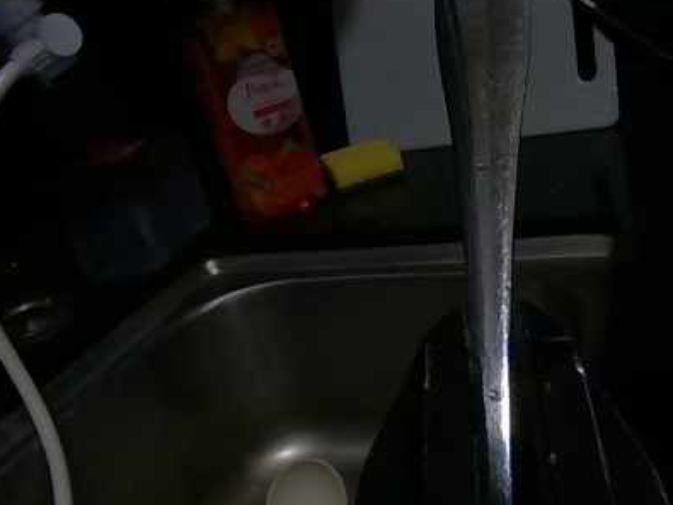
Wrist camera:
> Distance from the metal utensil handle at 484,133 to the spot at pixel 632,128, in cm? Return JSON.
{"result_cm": 64.3}
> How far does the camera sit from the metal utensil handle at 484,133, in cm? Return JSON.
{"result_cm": 10.3}
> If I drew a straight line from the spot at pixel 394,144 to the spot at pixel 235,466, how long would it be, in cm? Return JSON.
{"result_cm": 38.3}
